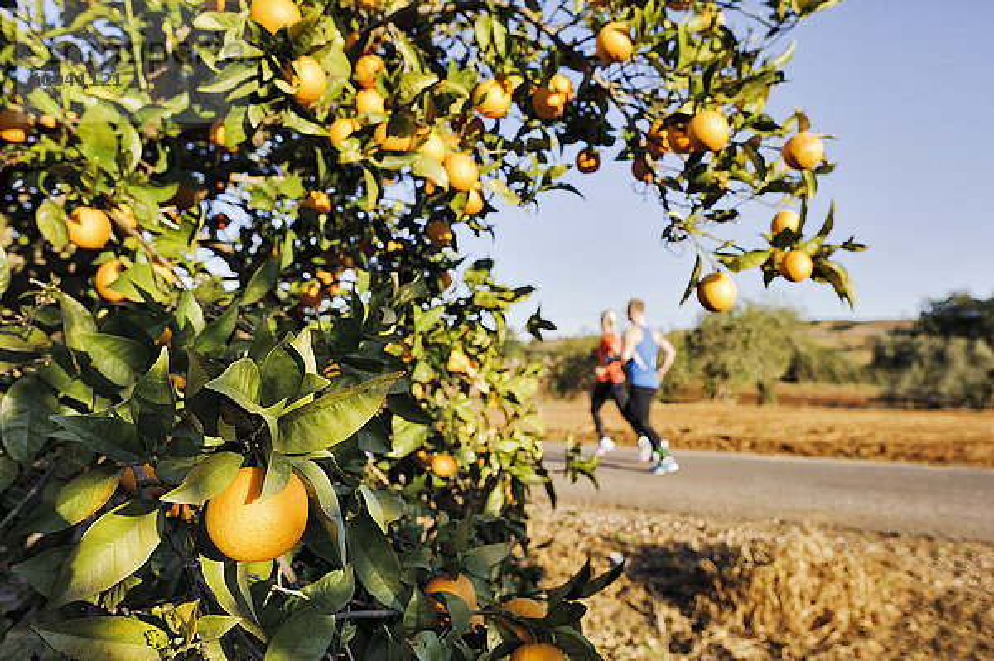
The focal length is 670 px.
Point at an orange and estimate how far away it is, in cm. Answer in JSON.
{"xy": [255, 517], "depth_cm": 47.7}
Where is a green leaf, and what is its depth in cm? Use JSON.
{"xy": [332, 416], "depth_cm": 47.0}
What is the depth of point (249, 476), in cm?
49.3
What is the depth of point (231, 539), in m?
0.478
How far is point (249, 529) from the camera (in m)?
0.477
